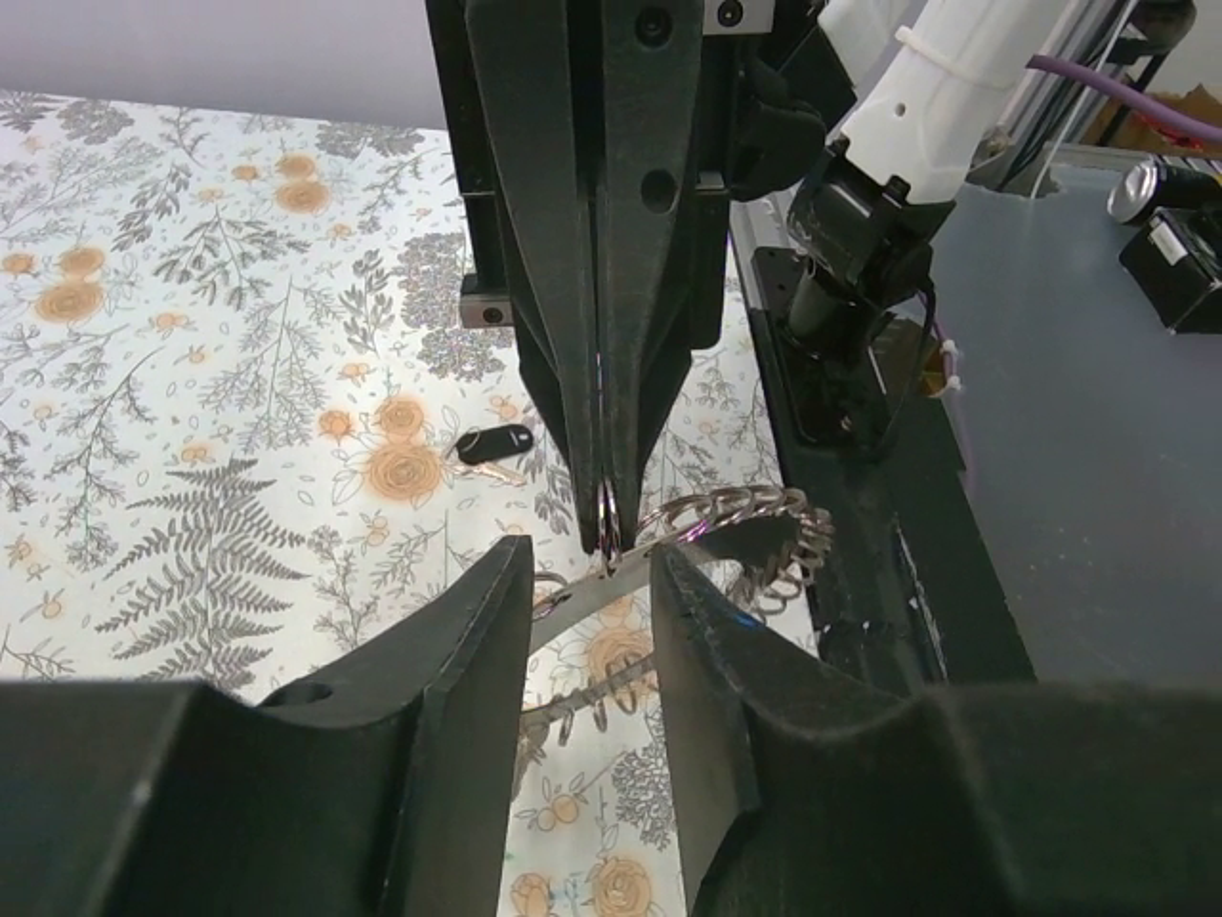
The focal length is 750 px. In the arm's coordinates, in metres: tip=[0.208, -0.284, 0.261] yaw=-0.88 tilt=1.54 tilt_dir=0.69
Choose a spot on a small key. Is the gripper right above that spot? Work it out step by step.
Small key: at (482, 447)
Spot straight below the gripper: (535, 830)
Offset right in the image ≈ -0.045 m
Offset up in the image ≈ 0.212 m
Image right, in the arm's axes = (cos(yaw), sin(yaw)) = (cos(-0.88), sin(-0.88)) = (0.637, -0.771)
Image up, in the arm's axes = (-sin(yaw), cos(yaw)) = (0.771, 0.637)
Move = offset right × image right + offset up × image up = -0.045 × (0.637, -0.771) + 0.212 × (0.771, 0.637) = (0.135, 0.170) m
Target = tip + move = (0.208, -0.284) + (0.135, 0.170) = (0.343, -0.114) m
Length of the move = √(0.135² + 0.170²) = 0.217 m
Lined up (within 0.02 m)? 0.217 ≥ 0.02, so no
